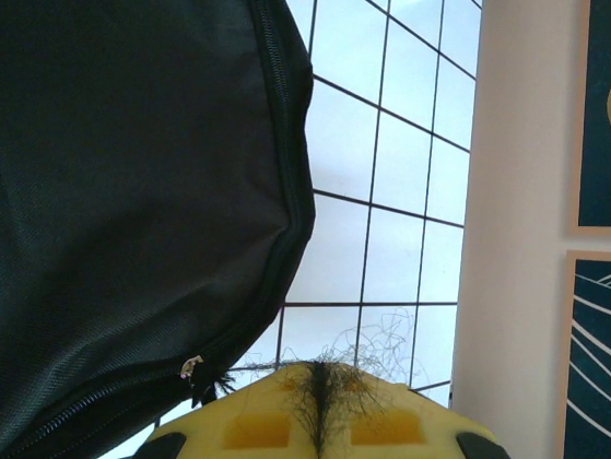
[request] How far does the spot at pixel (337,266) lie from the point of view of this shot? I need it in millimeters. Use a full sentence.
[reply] Seen from the camera, the spot at pixel (337,266) lies at a depth of 406 millimeters.
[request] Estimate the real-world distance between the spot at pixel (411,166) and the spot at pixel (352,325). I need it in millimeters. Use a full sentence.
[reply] The estimated distance from the spot at pixel (352,325) to the spot at pixel (411,166) is 189 millimeters.
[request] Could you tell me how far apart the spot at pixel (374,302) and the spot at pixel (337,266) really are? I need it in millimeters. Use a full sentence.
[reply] The actual distance between the spot at pixel (374,302) and the spot at pixel (337,266) is close to 70 millimeters.
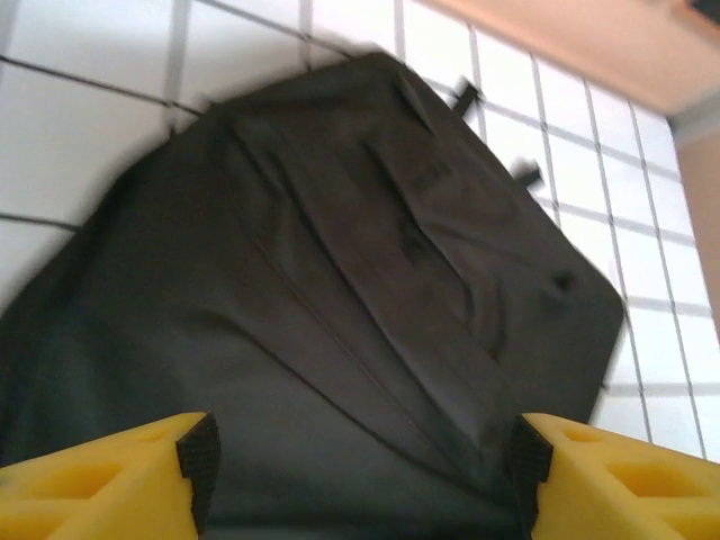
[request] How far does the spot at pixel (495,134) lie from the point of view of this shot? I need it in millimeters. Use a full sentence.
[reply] Seen from the camera, the spot at pixel (495,134) lies at a depth of 474 millimeters.
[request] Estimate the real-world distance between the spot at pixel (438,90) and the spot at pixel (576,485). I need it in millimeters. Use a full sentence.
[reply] The estimated distance from the spot at pixel (576,485) to the spot at pixel (438,90) is 440 millimeters.
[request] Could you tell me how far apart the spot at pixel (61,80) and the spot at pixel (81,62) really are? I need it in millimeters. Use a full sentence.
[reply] The actual distance between the spot at pixel (61,80) and the spot at pixel (81,62) is close to 19 millimeters.
